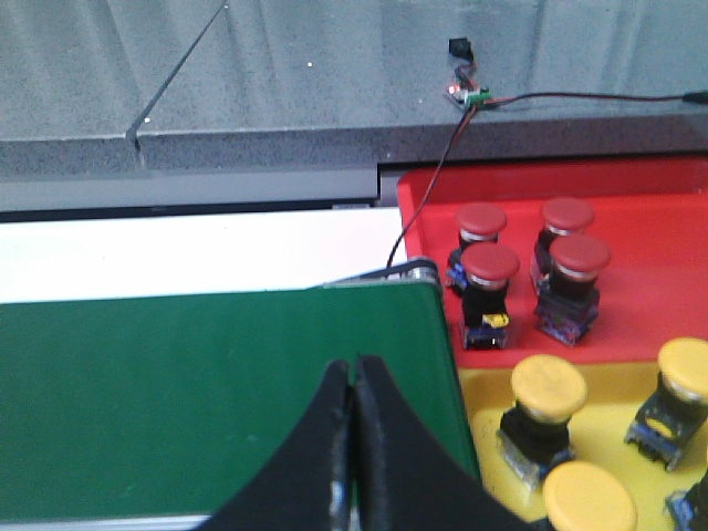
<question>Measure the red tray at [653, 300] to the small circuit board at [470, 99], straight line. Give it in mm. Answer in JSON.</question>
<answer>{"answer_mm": 229}</answer>
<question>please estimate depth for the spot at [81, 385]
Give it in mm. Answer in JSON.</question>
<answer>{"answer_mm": 306}</answer>
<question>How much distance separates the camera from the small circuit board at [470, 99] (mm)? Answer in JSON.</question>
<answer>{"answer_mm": 498}</answer>
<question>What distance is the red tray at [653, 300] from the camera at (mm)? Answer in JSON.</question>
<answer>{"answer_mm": 431}</answer>
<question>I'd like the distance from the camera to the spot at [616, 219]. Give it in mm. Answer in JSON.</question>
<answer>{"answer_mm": 517}</answer>
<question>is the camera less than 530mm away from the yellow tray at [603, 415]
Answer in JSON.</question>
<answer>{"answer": true}</answer>
